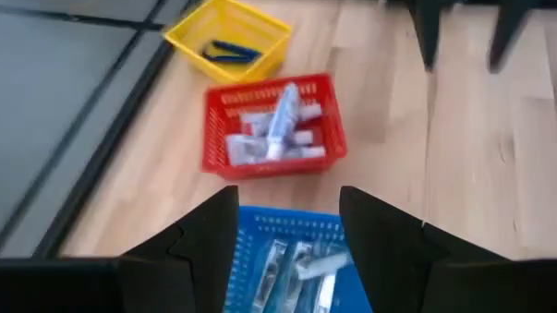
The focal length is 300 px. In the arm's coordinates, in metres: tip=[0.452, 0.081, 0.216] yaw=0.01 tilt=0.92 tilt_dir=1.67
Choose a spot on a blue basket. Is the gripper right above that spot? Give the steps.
Blue basket: pixel (266, 223)
Where the gripper would land: (301, 286)
Error right in the image ≈ -0.031 m
Error up in the image ≈ 0.056 m
Image right, in the arm's axes = (cos(yaw), sin(yaw)) = (cos(0.01), sin(0.01)) = (1.000, 0.010)
Image up, in the arm's axes = (-sin(yaw), cos(yaw)) = (-0.010, 1.000)
Move = error right × image right + error up × image up = -0.031 × (1.000, 0.010) + 0.056 × (-0.010, 1.000) = (-0.032, 0.056) m
New position = tip + move = (0.452, 0.081) + (-0.032, 0.056) = (0.420, 0.137) m
Length of the move = √((-0.032)² + 0.056²) = 0.064 m
Lined up (within 0.02 m)? 0.064 ≥ 0.02, so no
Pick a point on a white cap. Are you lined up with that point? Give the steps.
White cap: pixel (309, 111)
Where the gripper would land: (301, 286)
Error right in the image ≈ 0.023 m
Error up in the image ≈ 0.194 m
Image right, in the arm's axes = (cos(yaw), sin(yaw)) = (cos(0.01), sin(0.01)) = (1.000, 0.010)
Image up, in the arm's axes = (-sin(yaw), cos(yaw)) = (-0.010, 1.000)
Move = error right × image right + error up × image up = 0.023 × (1.000, 0.010) + 0.194 × (-0.010, 1.000) = (0.021, 0.194) m
New position = tip + move = (0.452, 0.081) + (0.021, 0.194) = (0.473, 0.275) m
Length of the move = √(0.021² + 0.194²) = 0.195 m
Lined up (within 0.02 m)? 0.195 ≥ 0.02, so no
